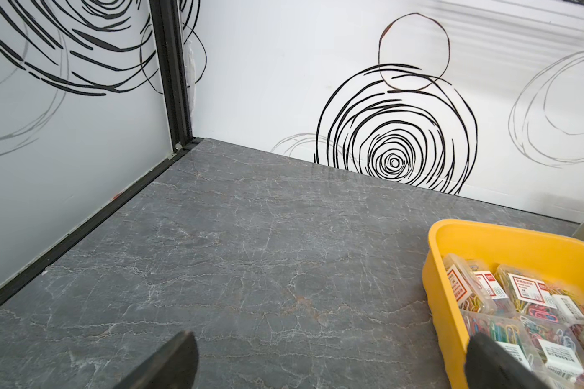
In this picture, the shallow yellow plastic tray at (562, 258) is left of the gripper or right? My answer: right.
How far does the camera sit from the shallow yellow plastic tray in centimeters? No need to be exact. That's 36 cm.
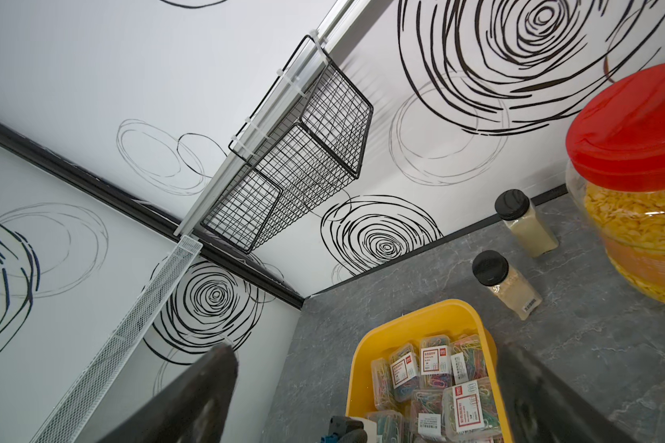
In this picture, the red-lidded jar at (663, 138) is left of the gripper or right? My answer: right.
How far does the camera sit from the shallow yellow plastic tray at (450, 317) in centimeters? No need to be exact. That's 41 cm.
